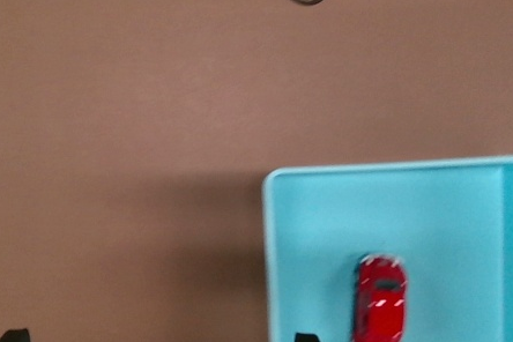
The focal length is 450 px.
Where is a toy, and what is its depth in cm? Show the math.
Position in the image: (380, 310)
Opposite edges: (353, 309), (404, 313)
Size in pixels = √((404 - 353)² + (313 - 309)²) = 51 px
Real size ≈ 4.5 cm
Depth = focal length × real size / size in pixels = 450 × 4.5 / 51 = 39.7 cm
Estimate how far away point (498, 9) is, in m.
0.41
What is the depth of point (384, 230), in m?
0.44
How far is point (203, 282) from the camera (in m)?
0.46
